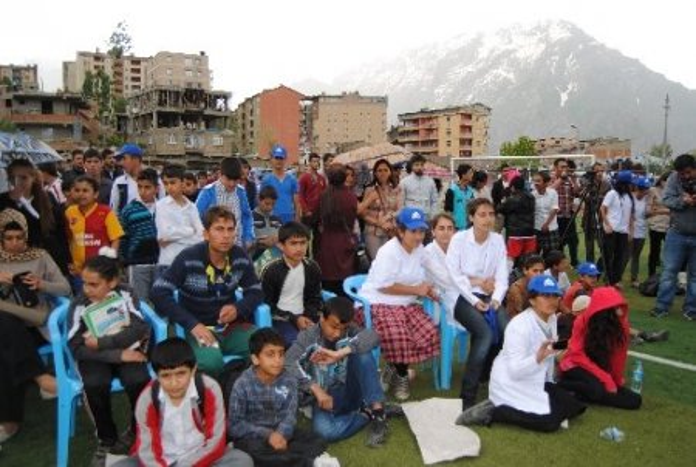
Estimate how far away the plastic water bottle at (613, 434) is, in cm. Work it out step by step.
Endpoints: (600, 432), (624, 438)
True span: about 17.0 cm
Span in pixels = sqrt((624 - 600)^2 + (438 - 432)^2) = 25 px
Focal length: about 610 px
Depth = focal length * true span / span in pixels = 610 * 17.0 / 25 = 414.8 cm
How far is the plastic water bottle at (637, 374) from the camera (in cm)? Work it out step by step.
Endpoints: (639, 360), (636, 393)
True span: about 26.4 cm
Span in pixels = sqrt((639 - 636)^2 + (393 - 360)^2) = 33 px
Depth = focal length * true span / span in pixels = 610 * 26.4 / 33 = 488.0 cm
